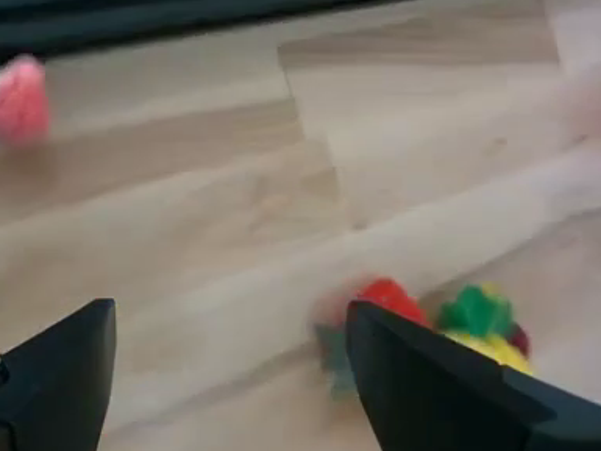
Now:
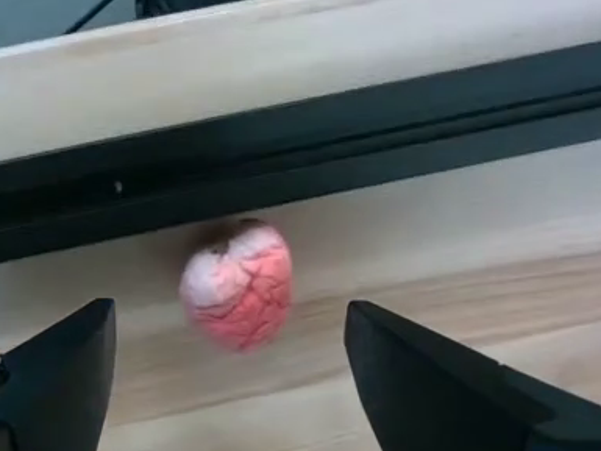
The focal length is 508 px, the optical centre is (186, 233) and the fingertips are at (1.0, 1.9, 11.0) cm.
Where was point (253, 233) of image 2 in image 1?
[22, 57]
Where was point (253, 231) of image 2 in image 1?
[22, 56]
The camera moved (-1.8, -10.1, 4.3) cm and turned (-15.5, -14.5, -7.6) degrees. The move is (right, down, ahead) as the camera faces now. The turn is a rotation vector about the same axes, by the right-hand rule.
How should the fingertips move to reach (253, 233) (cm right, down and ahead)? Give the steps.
Match in image 1: (22, 57)
Lens distortion: small
Without the rotation = (22, 57) rotated by (15.5, 14.5, 7.6) degrees = (179, -119)
Parallax in y = -119 - 233 = -352 px
Pixels from centre = -119 - 233 = -352 px
Depth = (focal length · move down - pixels from centre · move ahead) / parallax = (508 · (-10.1) - (-352) · 4.3) / (-352) = (-5130.8 - (-1513.6)) / (-352) = -3617.2 / (-352) = 10.3 cm
Right of the camera = (x - centre x) · depth / focal length = (253 - 186) · 10.3 / 508 = 1.4 cm
Down from the camera = (y - centre y) · depth / focal length = (233 - 233) · 10.3 / 508 = 0.0 cm
From the fingertips = (right, down, depth) - fingertips = (1.4, 0.0, 10.3) - (1.0, 1.9, 11.0) = (0.4, -1.9, -0.7) cm
Is that point where the fingertips would close? no
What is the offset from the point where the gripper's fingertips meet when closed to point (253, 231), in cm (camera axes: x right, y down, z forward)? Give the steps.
Match in image 1: (22, 56)
Lens distortion: small
Without the rotation = (22, 56) rotated by (15.5, 14.5, 7.6) degrees = (179, -121)
Parallax in y = -121 - 231 = -352 px
Pixels from centre = -121 - 233 = -354 px
Depth = (focal length · move down - pixels from centre · move ahead) / parallax = (508 · (-10.1) - (-354) · 4.3) / (-352) = (-5130.8 - (-1522.2)) / (-352) = -3608.6 / (-352) = 10.3 cm
Right of the camera = (x - centre x) · depth / focal length = (253 - 186) · 10.3 / 508 = 1.4 cm
Down from the camera = (y - centre y) · depth / focal length = (231 - 233) · 10.3 / 508 = 0.0 cm
From the fingertips = (right, down, depth) - fingertips = (1.4, 0.0, 10.3) - (1.0, 1.9, 11.0) = (0.4, -1.9, -0.7) cm
Is that point where the fingertips would close? no
